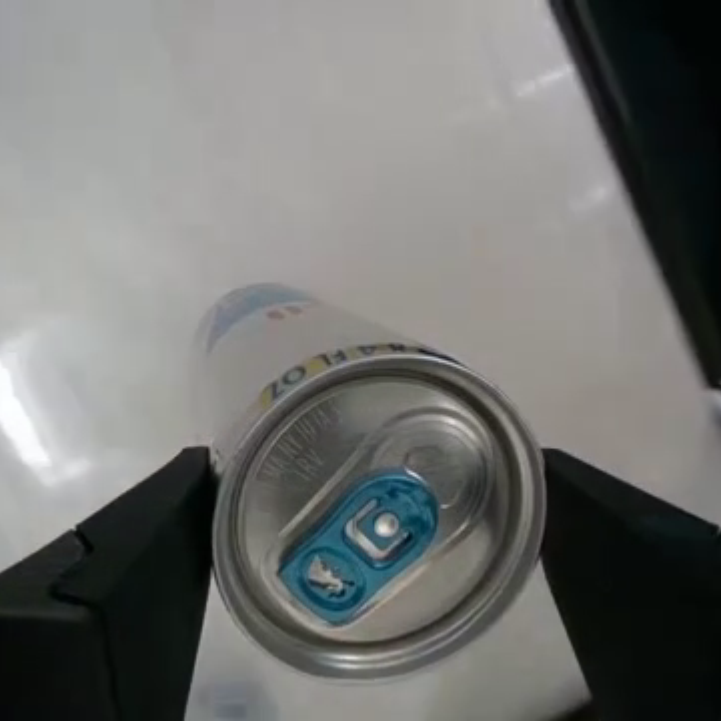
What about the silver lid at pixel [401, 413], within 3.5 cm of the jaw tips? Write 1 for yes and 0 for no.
1
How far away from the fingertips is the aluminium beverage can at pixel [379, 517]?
roughly 0.9 cm
